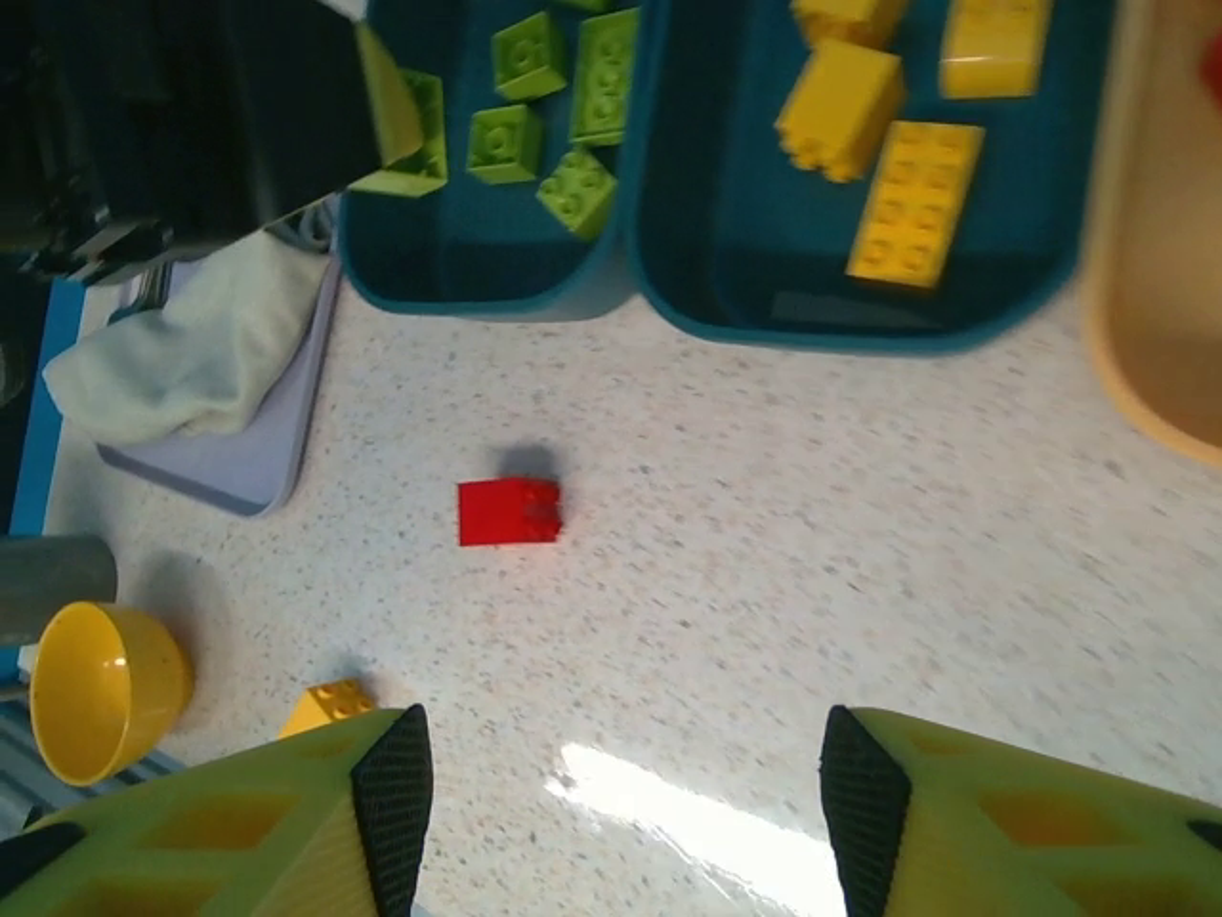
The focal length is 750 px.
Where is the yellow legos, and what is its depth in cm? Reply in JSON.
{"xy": [917, 201], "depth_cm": 28.8}
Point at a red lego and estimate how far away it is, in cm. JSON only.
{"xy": [508, 512], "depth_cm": 35.5}
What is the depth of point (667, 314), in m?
0.29
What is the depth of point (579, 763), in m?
0.36
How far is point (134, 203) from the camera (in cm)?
14.0
